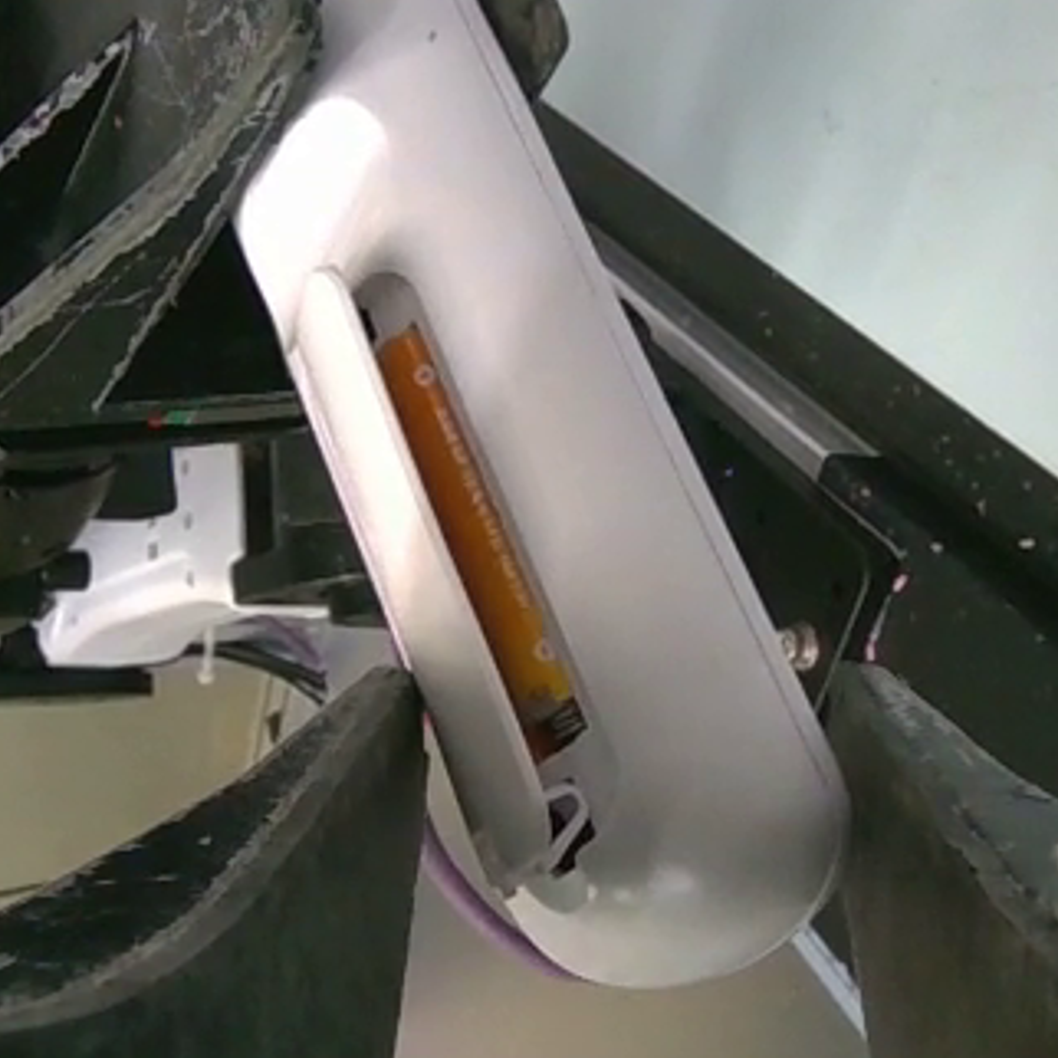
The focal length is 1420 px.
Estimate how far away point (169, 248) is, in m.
0.163
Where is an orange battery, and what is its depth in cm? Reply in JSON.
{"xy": [461, 504], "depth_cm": 14.2}
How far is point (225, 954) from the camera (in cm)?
7.7
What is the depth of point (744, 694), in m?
0.131
